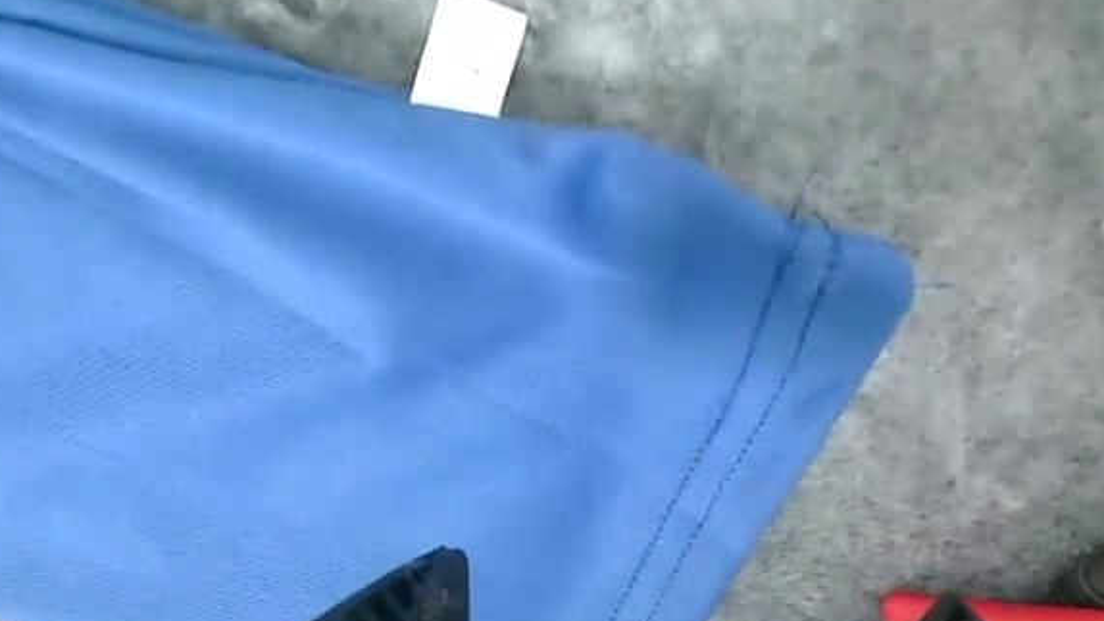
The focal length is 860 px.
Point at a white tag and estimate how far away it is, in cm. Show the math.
Pixel: (474, 45)
Endpoints: (427, 42), (514, 66)
Apparent span = √((514 - 427)² + (66 - 42)²) = 90 px
Actual span ≈ 1.5 cm
Distance = focal length · actual span / apparent span = 860 · 1.5 / 90 = 14.3 cm
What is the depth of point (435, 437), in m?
0.18
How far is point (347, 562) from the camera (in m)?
0.20
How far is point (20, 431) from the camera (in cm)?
18.1
